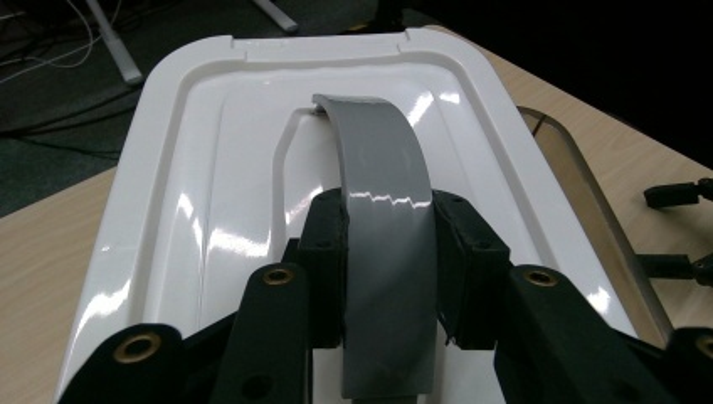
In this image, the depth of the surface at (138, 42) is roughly 68 in.
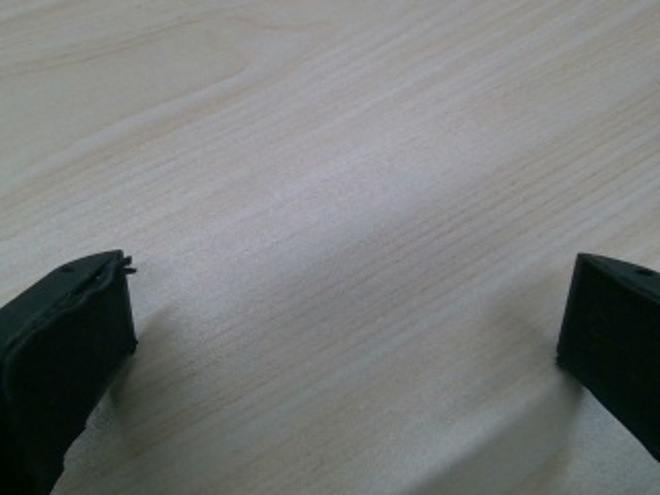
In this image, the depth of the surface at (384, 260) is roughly 4 in.
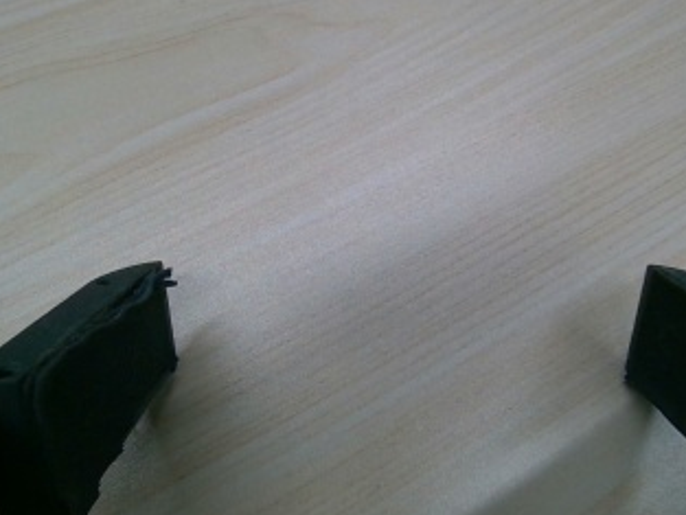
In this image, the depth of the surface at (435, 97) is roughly 5 in.
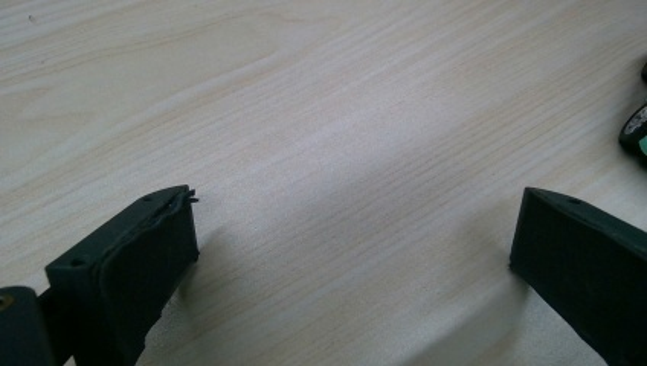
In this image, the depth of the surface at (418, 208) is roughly 4 in.
